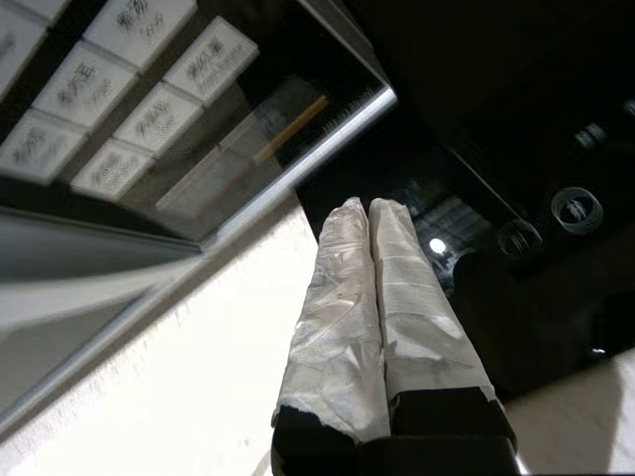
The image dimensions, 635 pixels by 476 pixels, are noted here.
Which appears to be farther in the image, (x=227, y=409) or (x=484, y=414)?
(x=227, y=409)

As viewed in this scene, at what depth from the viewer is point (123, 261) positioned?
16.3 cm

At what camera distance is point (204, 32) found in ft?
0.366

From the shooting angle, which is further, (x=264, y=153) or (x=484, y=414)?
(x=264, y=153)

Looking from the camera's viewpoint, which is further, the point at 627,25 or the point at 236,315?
the point at 236,315

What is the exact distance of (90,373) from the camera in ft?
0.948

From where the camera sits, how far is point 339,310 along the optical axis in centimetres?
9.1

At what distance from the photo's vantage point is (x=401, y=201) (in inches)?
7.01

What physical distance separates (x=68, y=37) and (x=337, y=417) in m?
0.098

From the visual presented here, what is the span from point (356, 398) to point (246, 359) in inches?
5.95

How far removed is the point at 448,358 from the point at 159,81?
0.098 m

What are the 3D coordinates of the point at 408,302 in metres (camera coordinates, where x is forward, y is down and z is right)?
(0.091, 0.013, 0.019)

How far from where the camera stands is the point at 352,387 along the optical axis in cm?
7.6

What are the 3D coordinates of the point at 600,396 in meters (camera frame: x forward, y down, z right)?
(0.132, 0.048, 0.086)

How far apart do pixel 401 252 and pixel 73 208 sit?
10.5 centimetres

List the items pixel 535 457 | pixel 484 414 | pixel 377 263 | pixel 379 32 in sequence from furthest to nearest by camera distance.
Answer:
pixel 379 32, pixel 535 457, pixel 377 263, pixel 484 414

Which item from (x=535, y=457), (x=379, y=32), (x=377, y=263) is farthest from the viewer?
(x=379, y=32)

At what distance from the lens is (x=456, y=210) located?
6.50 inches

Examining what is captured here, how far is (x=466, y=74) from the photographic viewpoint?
173mm

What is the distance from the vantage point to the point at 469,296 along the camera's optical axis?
0.516ft

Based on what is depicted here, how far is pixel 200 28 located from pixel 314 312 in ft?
0.245

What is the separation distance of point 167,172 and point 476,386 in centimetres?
11.4

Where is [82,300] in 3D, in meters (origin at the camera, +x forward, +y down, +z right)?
(0.162, 0.023, -0.085)
